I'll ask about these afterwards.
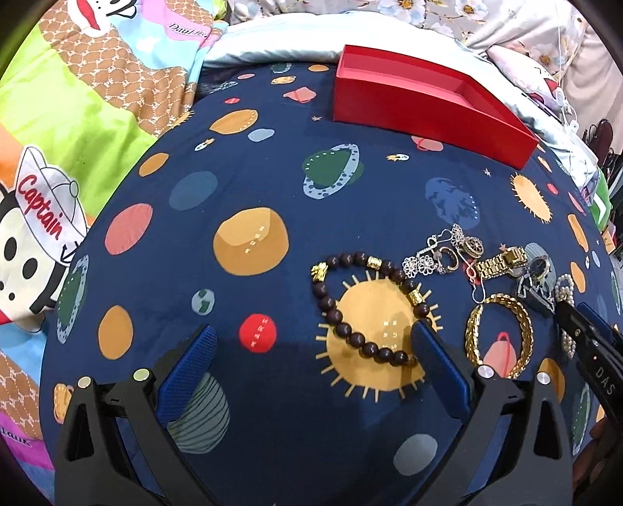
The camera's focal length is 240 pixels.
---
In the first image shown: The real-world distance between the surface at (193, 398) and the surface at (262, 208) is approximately 0.123 m.
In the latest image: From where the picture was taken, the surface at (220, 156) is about 0.187 m away.
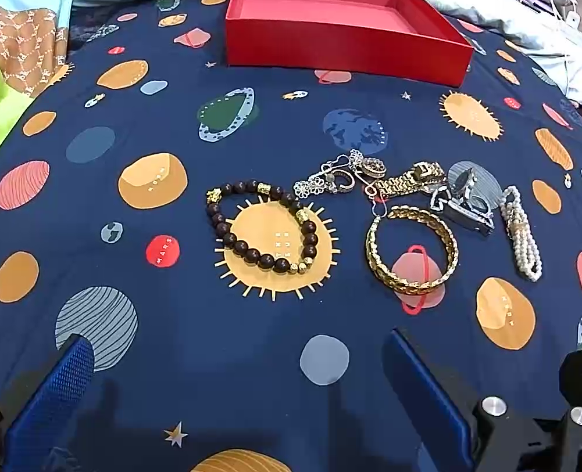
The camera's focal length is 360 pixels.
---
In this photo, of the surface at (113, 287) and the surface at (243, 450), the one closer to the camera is the surface at (243, 450).
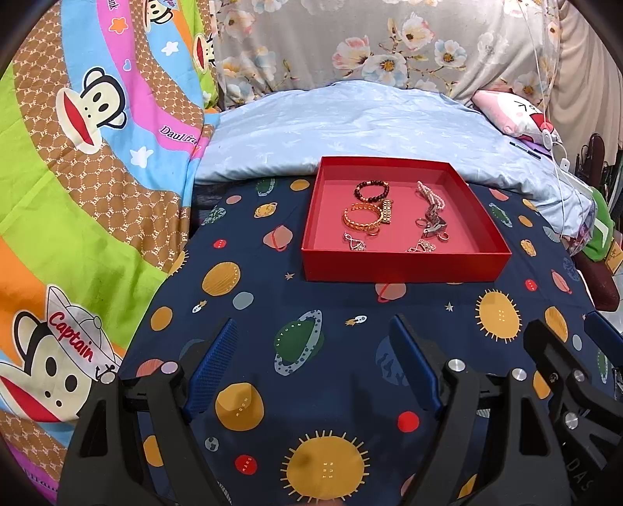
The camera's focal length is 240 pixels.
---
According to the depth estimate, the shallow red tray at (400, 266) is 0.236 m from the camera.
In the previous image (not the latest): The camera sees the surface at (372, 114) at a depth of 0.283 m.
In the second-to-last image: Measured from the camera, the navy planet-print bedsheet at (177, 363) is 0.158 m away.
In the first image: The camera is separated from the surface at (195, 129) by 0.218 m.
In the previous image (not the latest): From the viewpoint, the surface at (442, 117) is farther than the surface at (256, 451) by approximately 0.153 m.
